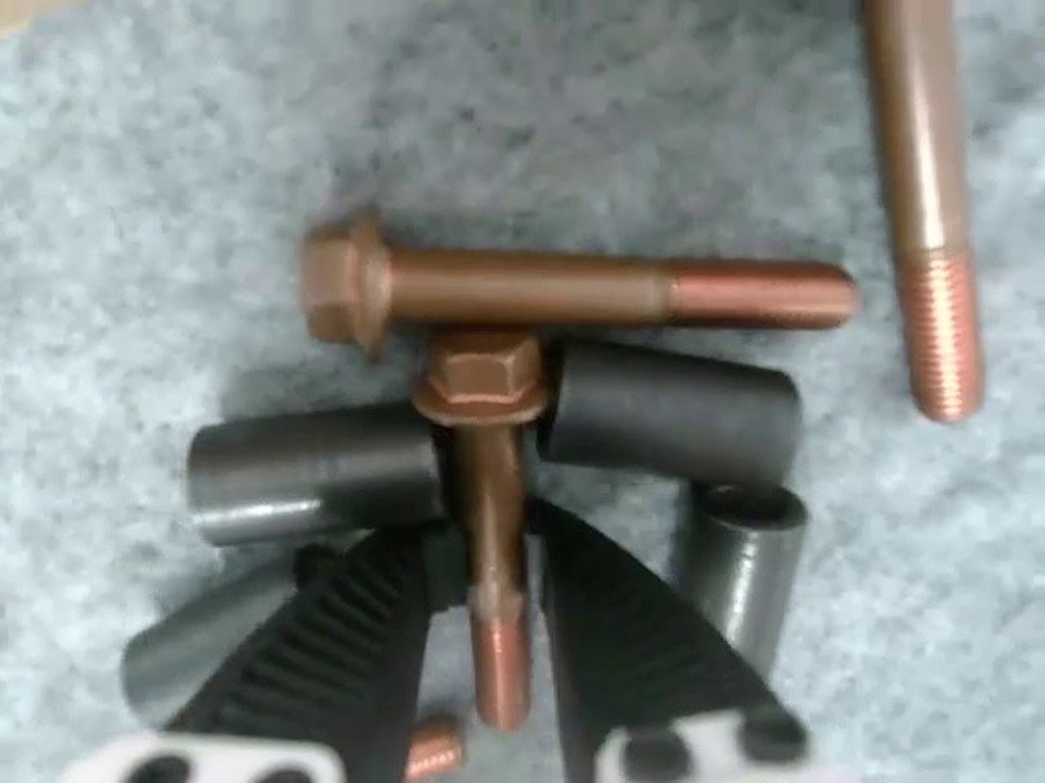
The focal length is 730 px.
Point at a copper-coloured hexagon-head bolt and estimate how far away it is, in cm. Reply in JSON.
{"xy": [361, 284], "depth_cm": 9.2}
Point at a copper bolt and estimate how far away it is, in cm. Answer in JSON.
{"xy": [908, 31], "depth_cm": 8.7}
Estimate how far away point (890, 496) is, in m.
0.123
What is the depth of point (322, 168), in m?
0.100
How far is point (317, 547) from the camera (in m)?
0.117
